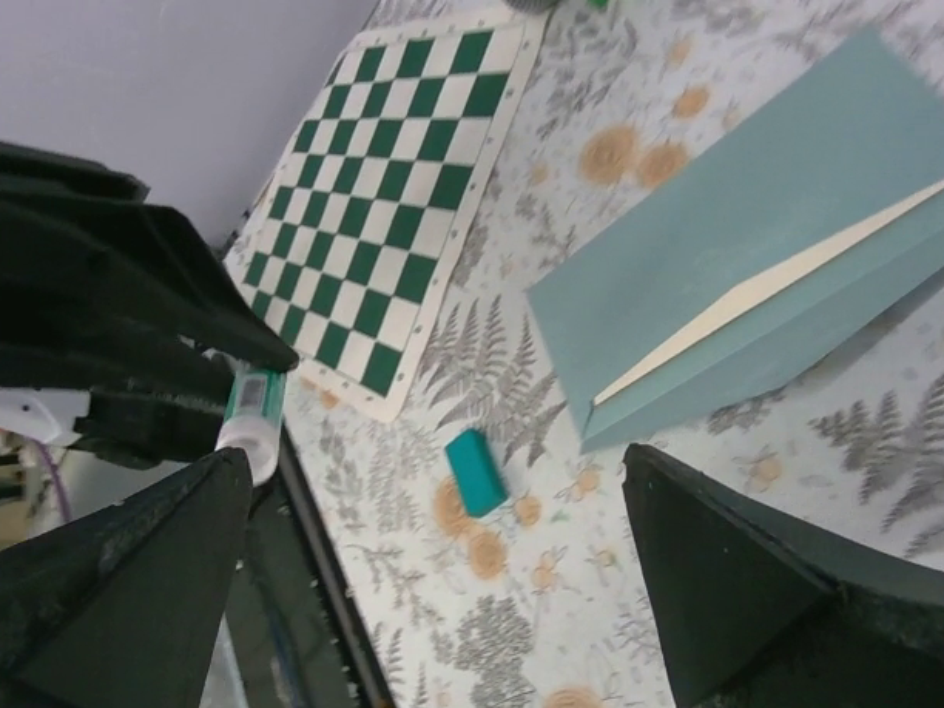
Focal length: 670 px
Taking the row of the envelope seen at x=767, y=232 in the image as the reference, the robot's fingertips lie below it.
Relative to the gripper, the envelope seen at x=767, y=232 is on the right.
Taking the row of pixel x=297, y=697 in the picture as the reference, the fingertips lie above it.
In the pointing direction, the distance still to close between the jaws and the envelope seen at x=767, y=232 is 184 mm.
